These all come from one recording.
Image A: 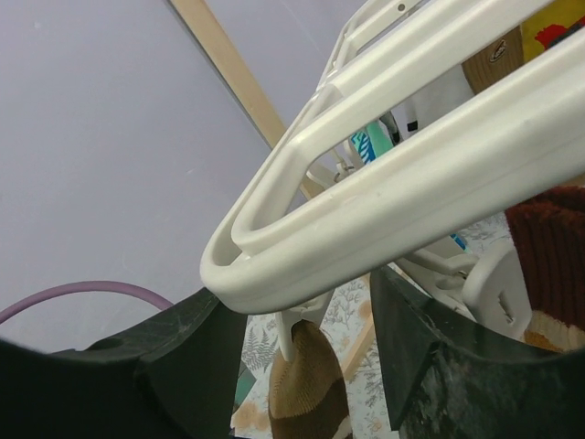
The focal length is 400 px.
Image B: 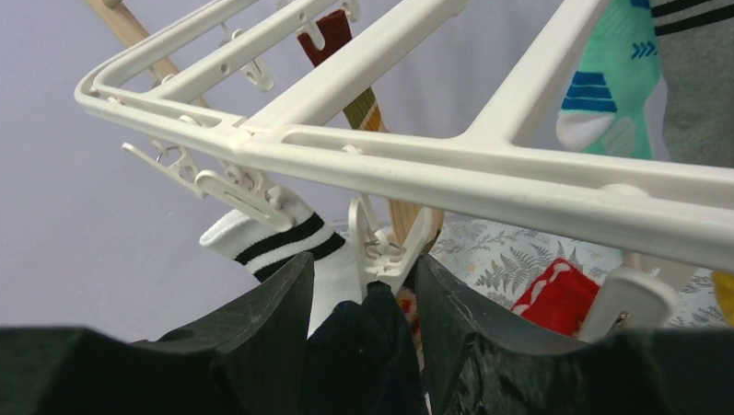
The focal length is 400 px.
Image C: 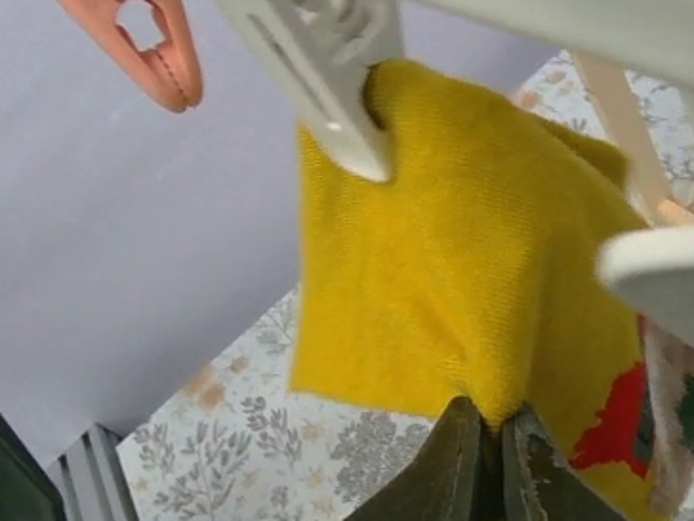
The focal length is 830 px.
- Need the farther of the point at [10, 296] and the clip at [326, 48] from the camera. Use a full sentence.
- For the point at [10, 296] versus the clip at [326, 48], the deeper object is the point at [10, 296].
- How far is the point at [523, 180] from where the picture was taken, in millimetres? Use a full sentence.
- From the lens, the point at [523, 180] is about 135 mm away.
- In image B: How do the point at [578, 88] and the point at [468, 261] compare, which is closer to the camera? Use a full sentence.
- Of the point at [578, 88] and the point at [468, 261], the lower depth value goes to the point at [578, 88].
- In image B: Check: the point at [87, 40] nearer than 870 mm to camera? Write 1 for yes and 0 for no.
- 1
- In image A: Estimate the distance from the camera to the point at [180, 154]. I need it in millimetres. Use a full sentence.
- The picture puts the point at [180, 154] at a depth of 731 mm.
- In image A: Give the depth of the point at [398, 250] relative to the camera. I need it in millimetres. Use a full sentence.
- The distance between the camera and the point at [398, 250] comes out to 83 mm.
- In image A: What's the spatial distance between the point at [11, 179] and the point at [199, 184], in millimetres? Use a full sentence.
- The distance of the point at [11, 179] from the point at [199, 184] is about 291 mm.
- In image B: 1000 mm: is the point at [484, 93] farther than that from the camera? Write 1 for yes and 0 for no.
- 0
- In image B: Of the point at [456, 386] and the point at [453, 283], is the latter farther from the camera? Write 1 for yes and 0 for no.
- 1
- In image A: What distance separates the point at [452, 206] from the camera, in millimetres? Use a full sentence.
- The point at [452, 206] appears at a camera distance of 75 mm.
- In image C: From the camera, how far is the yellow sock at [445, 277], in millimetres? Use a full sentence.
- Seen from the camera, the yellow sock at [445, 277] lies at a depth of 137 mm.
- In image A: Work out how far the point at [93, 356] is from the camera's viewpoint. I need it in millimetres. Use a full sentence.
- The distance between the lens and the point at [93, 356] is 61 mm.
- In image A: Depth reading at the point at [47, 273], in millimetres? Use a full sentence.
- Seen from the camera, the point at [47, 273] lies at a depth of 595 mm.
